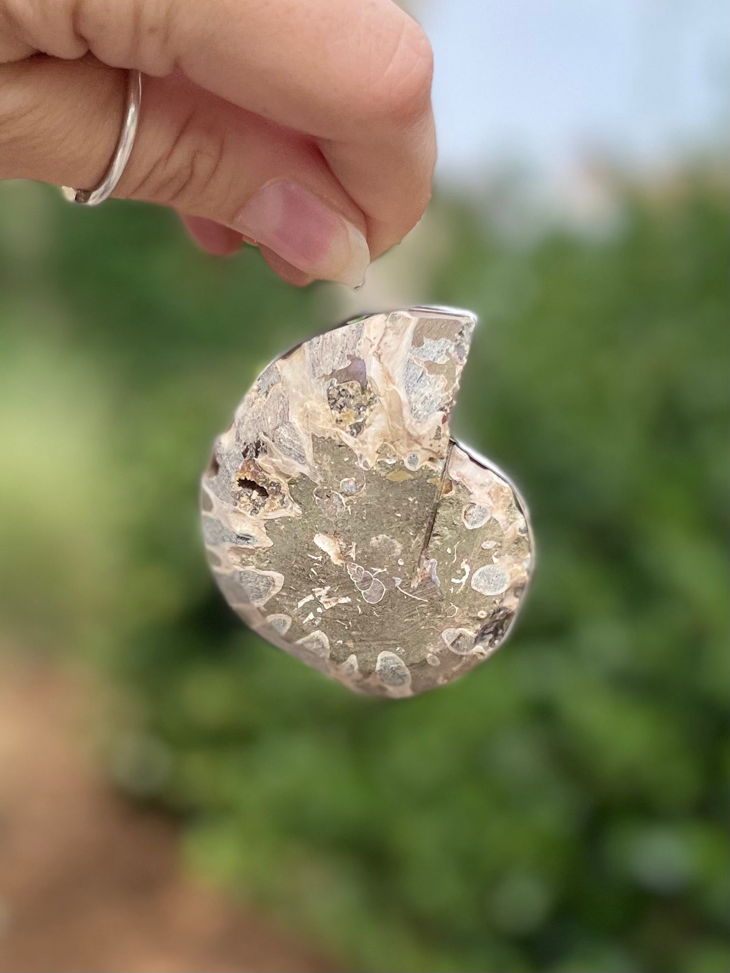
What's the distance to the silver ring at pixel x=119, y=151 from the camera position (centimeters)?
19.0 cm.
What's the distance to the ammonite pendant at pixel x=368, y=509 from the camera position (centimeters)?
18.7 cm.
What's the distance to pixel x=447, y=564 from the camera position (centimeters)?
18.9 cm.
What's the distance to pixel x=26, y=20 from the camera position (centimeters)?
17.3 cm.
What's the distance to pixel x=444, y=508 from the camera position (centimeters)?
18.8 cm.
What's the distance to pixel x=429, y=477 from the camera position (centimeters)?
18.6 cm.
